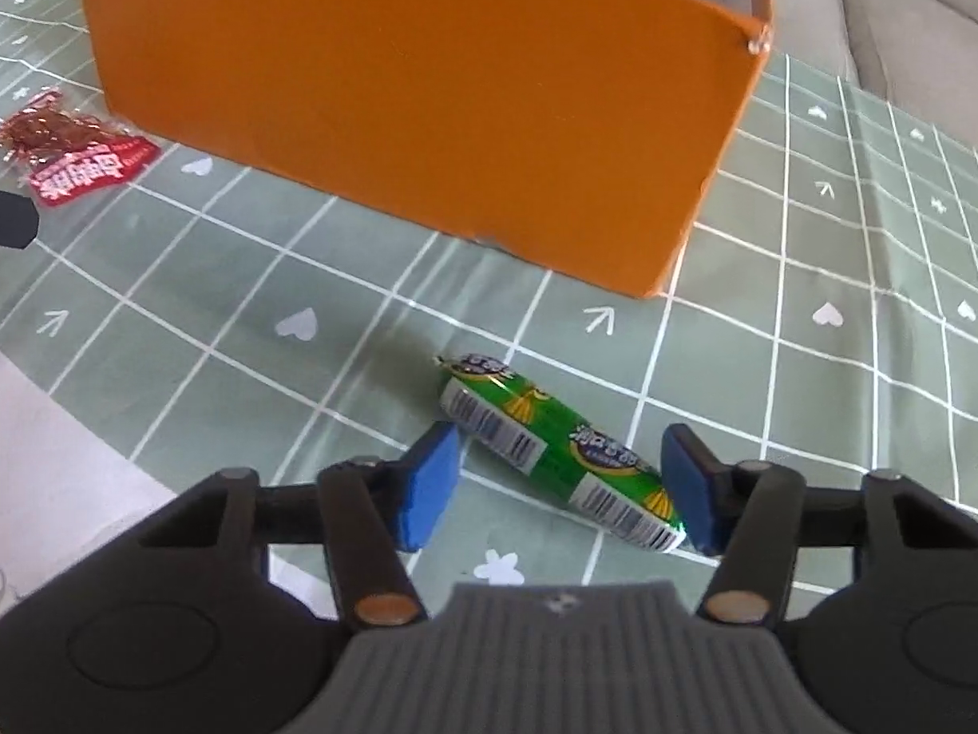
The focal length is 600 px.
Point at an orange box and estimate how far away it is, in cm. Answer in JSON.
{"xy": [413, 76], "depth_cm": 18.1}
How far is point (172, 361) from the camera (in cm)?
17.1
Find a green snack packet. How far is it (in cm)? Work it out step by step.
Pixel: (560, 452)
Edge pixels: (537, 486), (584, 418)
Span in pixels = √((584 - 537)² + (486 - 418)²) = 83 px
Physical span ≈ 2.3 cm
Depth = focal length · physical span / span in pixels = 600 · 2.3 / 83 = 16.6 cm
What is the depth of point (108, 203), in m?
0.206
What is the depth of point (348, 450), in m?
0.168
